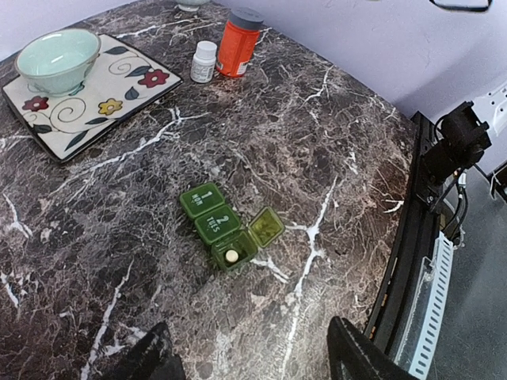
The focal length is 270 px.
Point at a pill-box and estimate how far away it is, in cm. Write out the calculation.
Pixel: (218, 223)
Edge pixels: (199, 234), (236, 214)
Apparent size = sqrt((236 - 199)^2 + (234 - 214)^2) = 42 px
True size: about 4.1 cm
Depth = focal length * true size / apparent size = 270 * 4.1 / 42 = 26.4 cm
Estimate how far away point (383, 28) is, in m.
0.49
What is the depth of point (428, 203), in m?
0.38
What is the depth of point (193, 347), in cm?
21.1
